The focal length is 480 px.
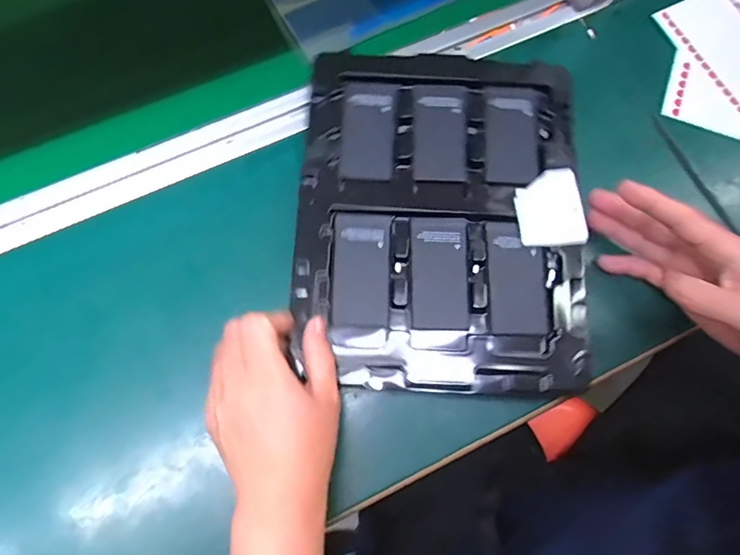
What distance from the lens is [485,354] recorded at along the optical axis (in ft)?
1.141

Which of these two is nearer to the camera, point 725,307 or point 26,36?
point 725,307

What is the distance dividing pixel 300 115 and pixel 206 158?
93 millimetres

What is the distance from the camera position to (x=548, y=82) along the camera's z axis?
402 millimetres

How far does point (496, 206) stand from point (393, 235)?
0.280 feet

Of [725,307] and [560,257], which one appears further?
[560,257]

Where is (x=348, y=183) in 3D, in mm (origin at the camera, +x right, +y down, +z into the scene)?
(-17, -74, 378)

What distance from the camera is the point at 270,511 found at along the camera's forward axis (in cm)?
27.9

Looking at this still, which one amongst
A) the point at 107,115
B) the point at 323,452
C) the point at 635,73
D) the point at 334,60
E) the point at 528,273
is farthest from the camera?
the point at 107,115

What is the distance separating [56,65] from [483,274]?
17.86 inches

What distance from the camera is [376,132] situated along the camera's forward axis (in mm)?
388

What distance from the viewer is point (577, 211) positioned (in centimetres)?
36.3

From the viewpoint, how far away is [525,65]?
1.371 feet

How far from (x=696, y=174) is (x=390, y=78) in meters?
0.286

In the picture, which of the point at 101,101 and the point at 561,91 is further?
the point at 101,101

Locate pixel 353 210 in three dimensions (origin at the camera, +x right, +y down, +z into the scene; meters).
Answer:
(-0.013, -0.053, 0.374)

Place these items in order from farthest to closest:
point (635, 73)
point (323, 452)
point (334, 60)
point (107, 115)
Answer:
point (107, 115), point (635, 73), point (334, 60), point (323, 452)

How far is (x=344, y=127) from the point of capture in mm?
391

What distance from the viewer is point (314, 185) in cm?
38.3

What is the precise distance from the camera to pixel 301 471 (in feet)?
0.944

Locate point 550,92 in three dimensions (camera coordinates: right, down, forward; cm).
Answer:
(15.0, -15.4, 40.0)

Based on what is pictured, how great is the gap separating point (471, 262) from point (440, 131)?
11.0 cm

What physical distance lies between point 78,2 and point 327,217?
0.322 metres
